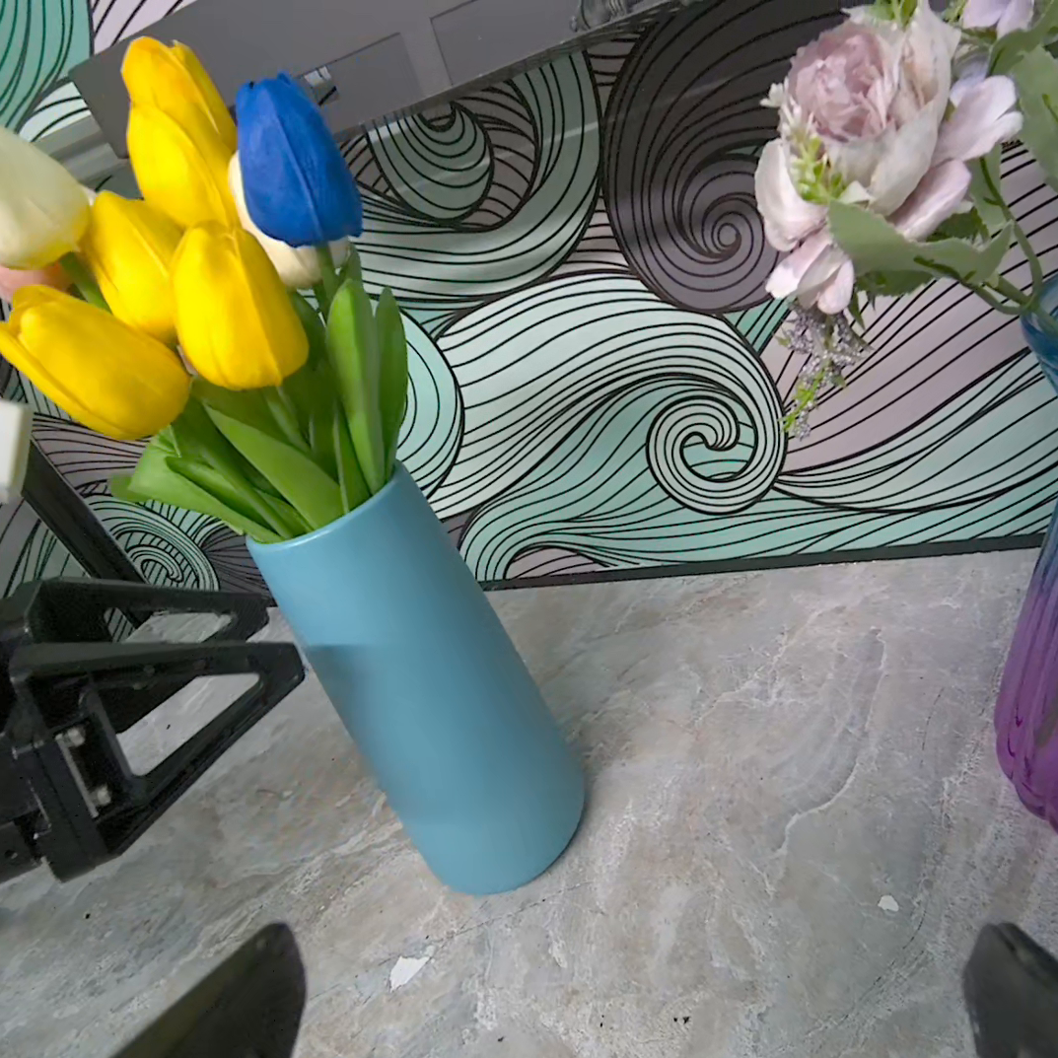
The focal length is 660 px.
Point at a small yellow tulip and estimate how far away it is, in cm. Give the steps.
Location: (237, 322)
Opposite edges: (176, 326), (285, 288)
Span in the image = sqrt((285 - 176)^2 + (326 - 288)^2) = 115 px
Physical span: about 3.4 cm
Distance from the camera = focal length * physical span / span in the image = 660 * 3.4 / 115 = 19.5 cm
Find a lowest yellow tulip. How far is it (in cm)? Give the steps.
Location: (111, 376)
Opposite edges: (64, 409), (115, 318)
Span in the image = sqrt((115 - 64)^2 + (409 - 318)^2) = 104 px
Physical span: about 2.9 cm
Distance from the camera = focal length * physical span / span in the image = 660 * 2.9 / 104 = 18.4 cm
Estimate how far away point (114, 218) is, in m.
0.203
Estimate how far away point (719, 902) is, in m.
0.341
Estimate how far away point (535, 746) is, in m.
0.346
